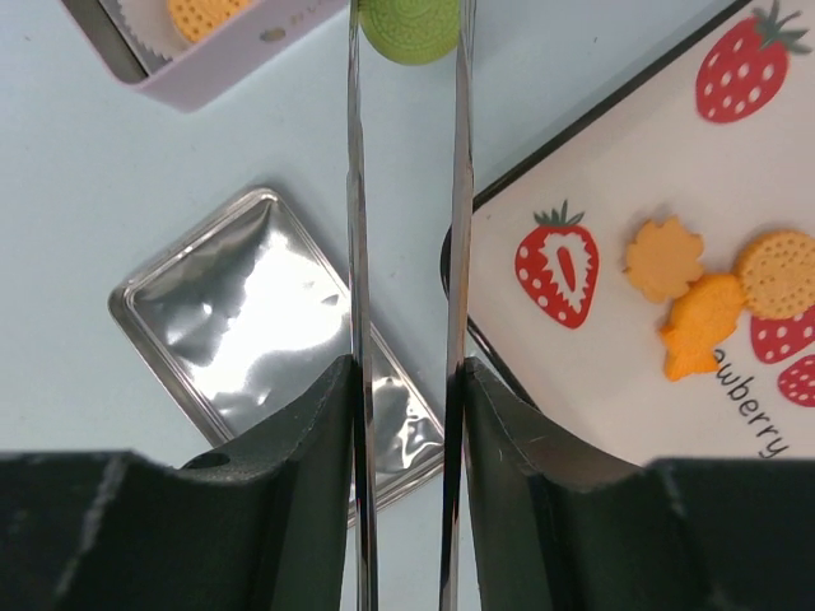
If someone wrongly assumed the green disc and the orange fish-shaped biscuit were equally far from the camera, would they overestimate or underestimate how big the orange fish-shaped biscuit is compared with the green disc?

underestimate

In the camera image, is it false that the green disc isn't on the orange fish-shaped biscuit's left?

yes

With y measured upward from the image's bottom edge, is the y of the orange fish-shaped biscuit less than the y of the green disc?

yes

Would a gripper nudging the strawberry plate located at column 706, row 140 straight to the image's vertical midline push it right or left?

left

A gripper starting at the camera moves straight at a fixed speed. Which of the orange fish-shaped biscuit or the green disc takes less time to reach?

the green disc

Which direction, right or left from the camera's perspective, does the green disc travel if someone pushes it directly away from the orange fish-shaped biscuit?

left

